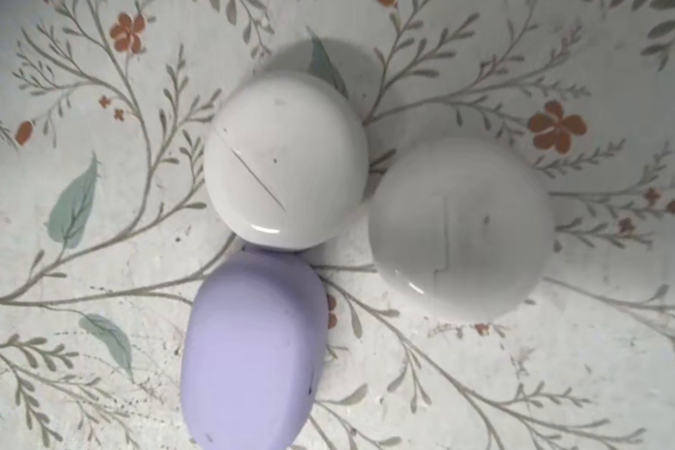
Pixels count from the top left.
If the gripper fingers can only open to 6.7 centimeters, is the white case at pixel (284, 160) too wide to fit between them? no
To put the lilac earphone case at pixel (253, 356) at the white case at pixel (284, 160), which way in the frame must it move? Answer with up or down. up
